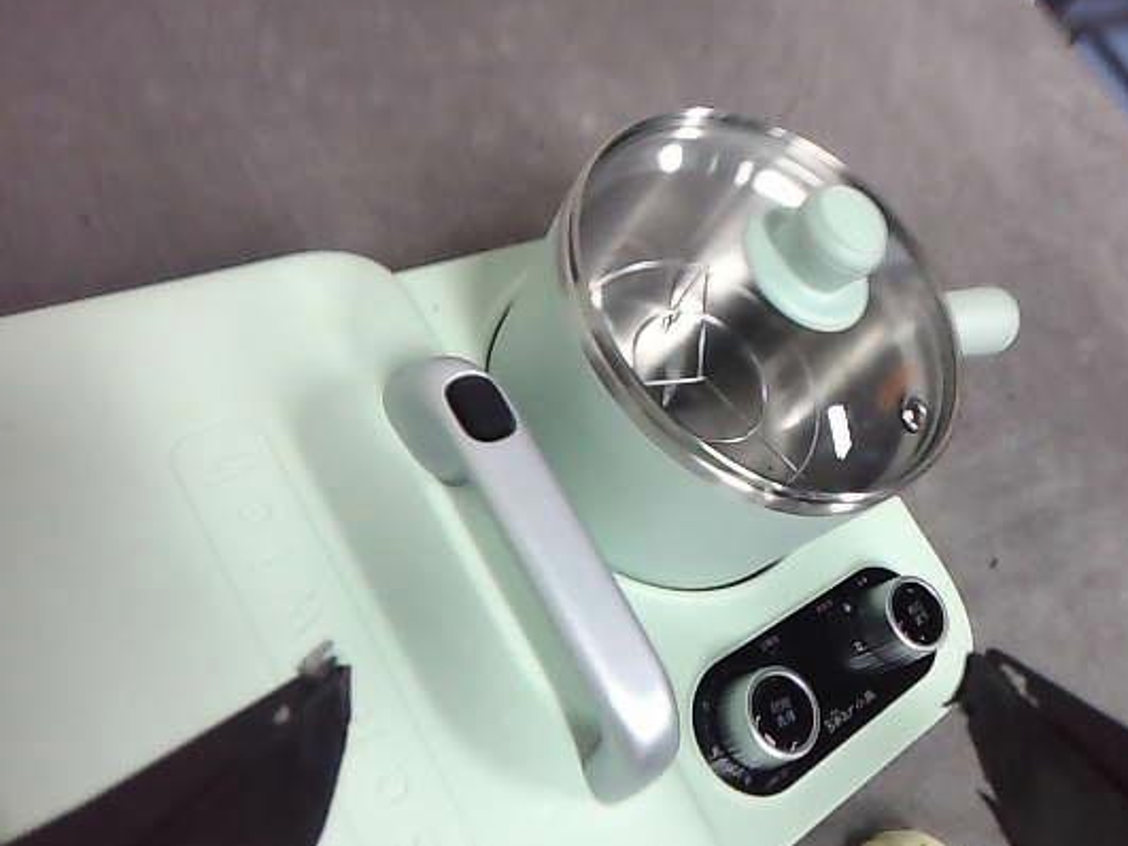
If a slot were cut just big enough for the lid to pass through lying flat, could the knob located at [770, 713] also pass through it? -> yes
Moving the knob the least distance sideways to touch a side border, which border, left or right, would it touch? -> right
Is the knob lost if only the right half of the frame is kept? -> no
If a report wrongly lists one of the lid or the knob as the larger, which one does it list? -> the knob
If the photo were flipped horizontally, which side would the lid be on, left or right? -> left
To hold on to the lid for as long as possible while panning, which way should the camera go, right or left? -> right
